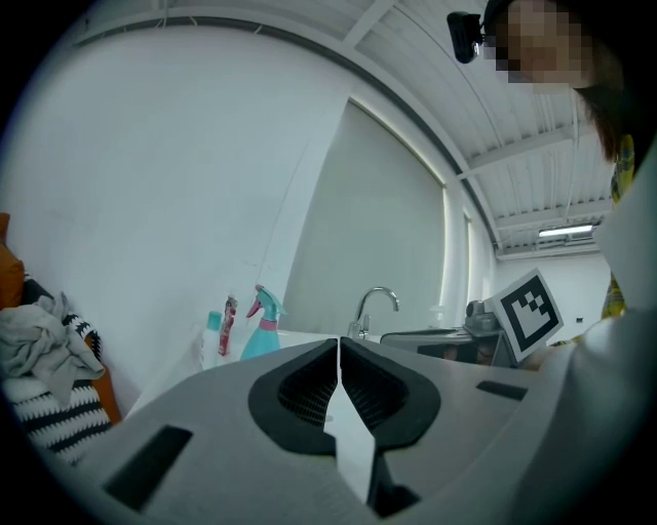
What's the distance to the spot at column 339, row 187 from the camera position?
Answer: About 33.4 inches
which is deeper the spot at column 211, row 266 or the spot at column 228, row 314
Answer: The spot at column 211, row 266
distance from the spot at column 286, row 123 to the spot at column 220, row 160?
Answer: About 13.6 inches
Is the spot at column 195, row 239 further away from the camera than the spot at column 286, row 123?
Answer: Nope
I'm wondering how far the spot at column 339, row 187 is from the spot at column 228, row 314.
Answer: About 32.4 inches
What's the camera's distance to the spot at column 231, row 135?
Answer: About 16.8 inches
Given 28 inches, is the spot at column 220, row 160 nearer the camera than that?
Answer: Yep
